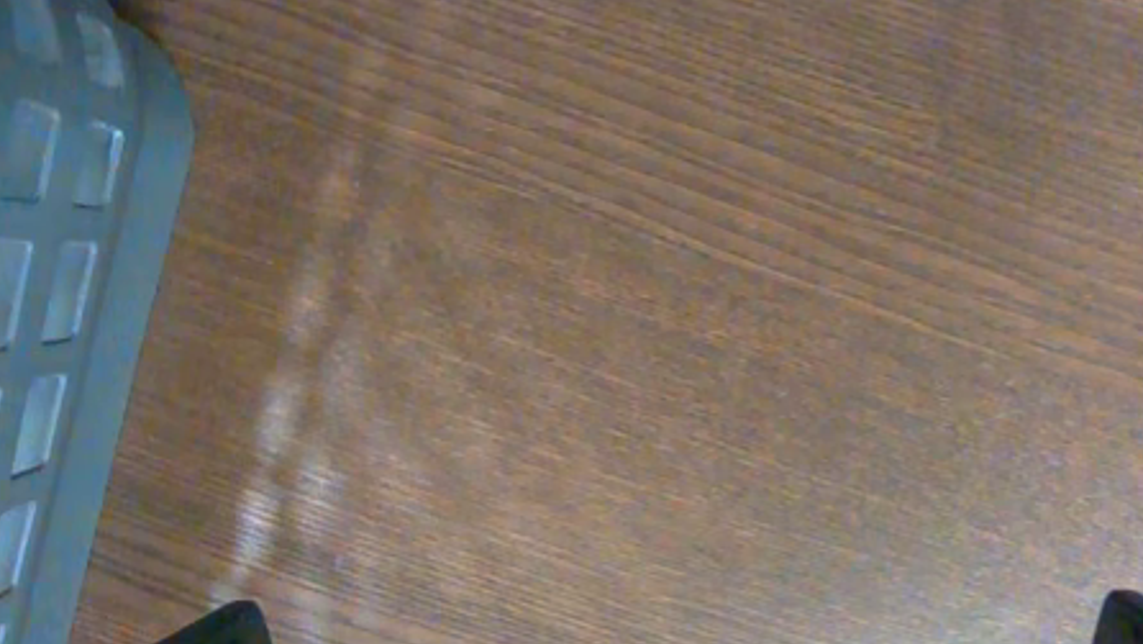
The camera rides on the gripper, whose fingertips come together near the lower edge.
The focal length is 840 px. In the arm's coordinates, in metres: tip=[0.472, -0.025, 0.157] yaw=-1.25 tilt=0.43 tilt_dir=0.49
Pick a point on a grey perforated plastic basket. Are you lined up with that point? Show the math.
Grey perforated plastic basket: at (29, 124)
Going straight down, the gripper lands at: (724, 438)
Offset right in the picture ≈ -0.154 m
Offset up in the picture ≈ 0.080 m
Picture right, in the arm's axes = (cos(yaw), sin(yaw)) = (cos(-1.25), sin(-1.25)) = (0.315, -0.949)
Picture up, in the arm's axes = (-sin(yaw), cos(yaw)) = (0.949, 0.315)
Move = offset right * picture right + offset up * picture up = -0.154 * (0.315, -0.949) + 0.080 * (0.949, 0.315) = (0.027, 0.171) m
Goal = tip + move = (0.472, -0.025) + (0.027, 0.171) = (0.499, 0.146) m
Distance to move = sqrt(0.027^2 + 0.171^2) = 0.173 m
Lined up (within 0.02 m)? 0.173 >= 0.02, so no
